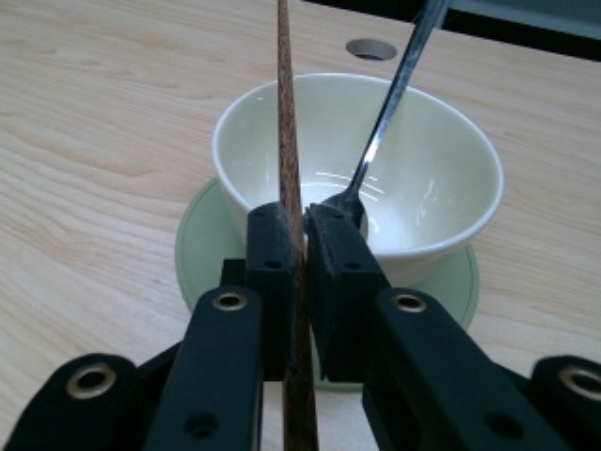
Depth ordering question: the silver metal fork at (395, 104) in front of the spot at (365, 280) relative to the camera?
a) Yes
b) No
b) No
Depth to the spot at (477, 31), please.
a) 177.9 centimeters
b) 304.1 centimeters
a) 177.9 centimeters
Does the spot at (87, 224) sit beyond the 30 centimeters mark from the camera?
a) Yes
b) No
b) No
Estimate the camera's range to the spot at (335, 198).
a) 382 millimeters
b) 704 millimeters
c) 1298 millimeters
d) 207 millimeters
d) 207 millimeters
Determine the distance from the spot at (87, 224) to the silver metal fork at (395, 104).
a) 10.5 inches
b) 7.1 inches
b) 7.1 inches
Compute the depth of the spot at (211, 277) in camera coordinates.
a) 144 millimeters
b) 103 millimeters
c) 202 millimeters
c) 202 millimeters
